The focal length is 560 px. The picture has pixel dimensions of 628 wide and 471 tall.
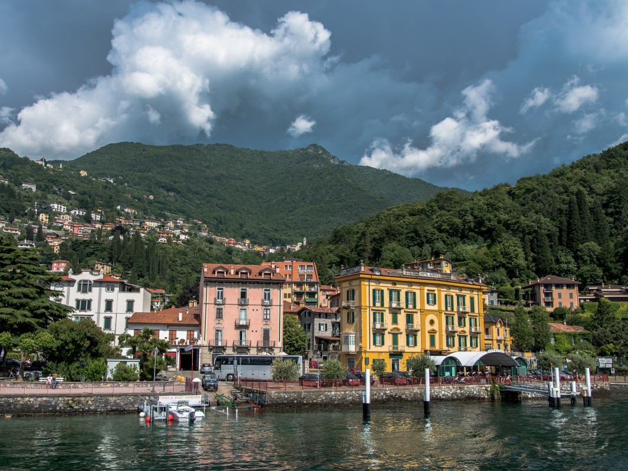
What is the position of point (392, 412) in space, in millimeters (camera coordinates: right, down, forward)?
(5885, 13369, 42185)

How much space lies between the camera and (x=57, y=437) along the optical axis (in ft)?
98.6

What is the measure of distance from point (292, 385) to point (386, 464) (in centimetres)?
2117

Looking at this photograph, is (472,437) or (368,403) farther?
(368,403)

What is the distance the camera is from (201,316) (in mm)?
63804

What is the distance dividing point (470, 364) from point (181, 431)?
3005 centimetres

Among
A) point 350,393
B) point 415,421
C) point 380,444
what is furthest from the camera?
point 350,393

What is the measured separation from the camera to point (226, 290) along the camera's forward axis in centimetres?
6485

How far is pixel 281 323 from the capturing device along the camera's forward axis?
6584 centimetres

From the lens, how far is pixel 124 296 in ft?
223

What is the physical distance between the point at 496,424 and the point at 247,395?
60.8ft

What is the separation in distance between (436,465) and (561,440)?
10991 millimetres

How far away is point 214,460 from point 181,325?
40.2m

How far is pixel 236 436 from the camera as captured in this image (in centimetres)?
3123

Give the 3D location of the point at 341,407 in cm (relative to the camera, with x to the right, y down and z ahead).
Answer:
(215, 1372, 4448)

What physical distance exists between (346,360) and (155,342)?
22.5 metres

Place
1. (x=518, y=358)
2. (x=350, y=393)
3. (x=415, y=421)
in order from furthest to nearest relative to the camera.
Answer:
(x=518, y=358) → (x=350, y=393) → (x=415, y=421)

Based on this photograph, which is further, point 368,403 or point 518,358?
point 518,358

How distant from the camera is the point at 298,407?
43324mm

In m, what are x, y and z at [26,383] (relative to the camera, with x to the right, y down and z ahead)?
(-20.30, 10.46, 38.60)

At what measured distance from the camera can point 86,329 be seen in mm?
43750

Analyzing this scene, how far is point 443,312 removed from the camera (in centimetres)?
6606

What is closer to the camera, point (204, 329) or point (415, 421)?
point (415, 421)
